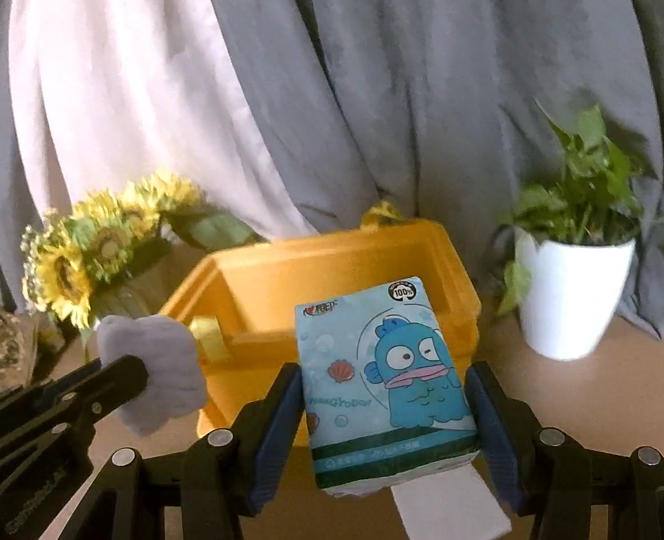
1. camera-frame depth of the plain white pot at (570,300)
Approximately 11.2 in.
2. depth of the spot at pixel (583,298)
Approximately 10.9 in.
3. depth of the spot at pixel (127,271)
Approximately 14.4 in.
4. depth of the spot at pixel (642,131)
Approximately 10.0 in.
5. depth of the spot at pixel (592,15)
Approximately 8.6 in.
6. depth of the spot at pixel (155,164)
Approximately 18.9 in.
